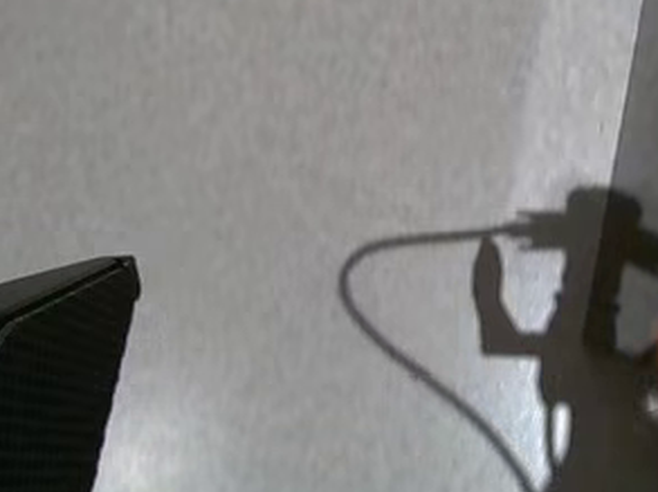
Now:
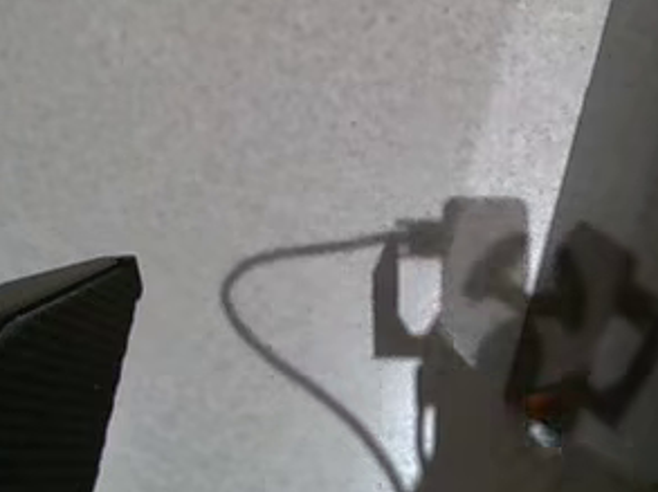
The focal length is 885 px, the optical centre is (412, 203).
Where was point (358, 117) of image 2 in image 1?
[406, 70]
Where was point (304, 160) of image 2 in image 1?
[355, 120]
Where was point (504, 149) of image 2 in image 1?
[559, 85]
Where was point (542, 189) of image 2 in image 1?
[603, 124]
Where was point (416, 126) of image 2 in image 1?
[466, 72]
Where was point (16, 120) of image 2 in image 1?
[76, 113]
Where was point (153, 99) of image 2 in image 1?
[203, 77]
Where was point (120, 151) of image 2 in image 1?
[176, 132]
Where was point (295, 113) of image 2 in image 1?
[342, 73]
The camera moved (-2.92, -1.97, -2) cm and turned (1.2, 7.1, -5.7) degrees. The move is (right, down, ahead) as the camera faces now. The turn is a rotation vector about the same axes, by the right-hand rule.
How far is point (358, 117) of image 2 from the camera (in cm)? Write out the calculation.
Same point in image 1: (406, 70)
Lens distortion: small
Corrected for the turn = (406, 70) rotated by (-1.2, -7.1, 5.7) degrees = (308, 83)
Parallax in x = 308 - 358 = -50 px
Pixels from centre = 308 - 412 = -104 px
Depth = (focal length * move right - pixels from centre * move ahead) / parallax = (885 * (-2.92) - (-104) * (-2)) / (-50) = (-2584.2 - 208) / (-50) = -2792.2 / (-50) = 55.8 cm
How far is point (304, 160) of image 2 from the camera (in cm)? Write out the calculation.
Same point in image 1: (355, 120)
Lens distortion: small
Corrected for the turn = (355, 120) rotated by (-1.2, -7.1, 5.7) degrees = (252, 127)
Parallax in x = 252 - 304 = -52 px
Pixels from centre = 252 - 412 = -160 px
Depth = (focal length * move right - pixels from centre * move ahead) / parallax = (885 * (-2.92) - (-160) * (-2)) / (-52) = (-2584.2 - 320) / (-52) = -2904.2 / (-52) = 55.8 cm
